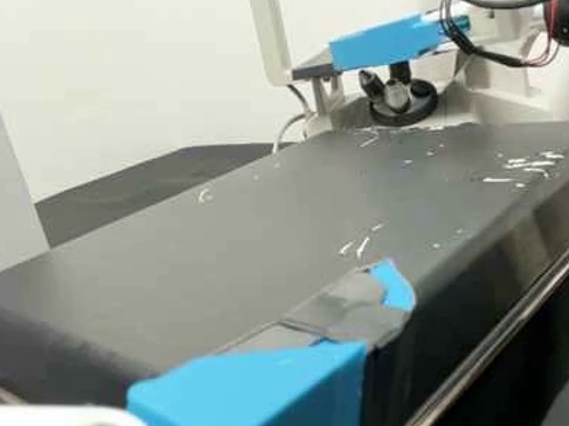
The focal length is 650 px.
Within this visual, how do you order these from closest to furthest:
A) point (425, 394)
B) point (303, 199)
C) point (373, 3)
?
point (425, 394), point (303, 199), point (373, 3)

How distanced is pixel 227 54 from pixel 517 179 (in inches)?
32.75

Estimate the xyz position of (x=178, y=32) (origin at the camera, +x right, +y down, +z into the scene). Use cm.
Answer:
(-18.7, -31.9, 115.1)

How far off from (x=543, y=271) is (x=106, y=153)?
0.961m

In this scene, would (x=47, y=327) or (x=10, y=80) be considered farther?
(x=10, y=80)

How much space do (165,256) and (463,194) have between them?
162 mm

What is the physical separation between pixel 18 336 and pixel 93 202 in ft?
2.363

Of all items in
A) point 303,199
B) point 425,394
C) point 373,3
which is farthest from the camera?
point 373,3

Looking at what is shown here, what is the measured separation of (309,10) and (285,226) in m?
0.690

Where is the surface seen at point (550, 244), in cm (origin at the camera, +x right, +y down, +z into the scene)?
(13.8, 1.7, 33.8)

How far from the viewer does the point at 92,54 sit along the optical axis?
113.3 centimetres

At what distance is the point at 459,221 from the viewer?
31.0cm

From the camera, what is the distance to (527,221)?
1.050 feet

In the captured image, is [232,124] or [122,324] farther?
[232,124]

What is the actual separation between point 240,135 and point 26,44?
37.5 centimetres

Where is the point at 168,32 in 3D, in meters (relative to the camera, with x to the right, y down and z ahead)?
(-0.208, -0.323, 1.167)

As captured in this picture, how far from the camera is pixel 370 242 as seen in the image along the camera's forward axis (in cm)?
30.8

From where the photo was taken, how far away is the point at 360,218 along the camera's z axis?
0.340m

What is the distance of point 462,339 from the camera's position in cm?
27.4

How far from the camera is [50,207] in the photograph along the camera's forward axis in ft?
3.454

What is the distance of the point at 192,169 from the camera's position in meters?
1.070

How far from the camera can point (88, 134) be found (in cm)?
113.9
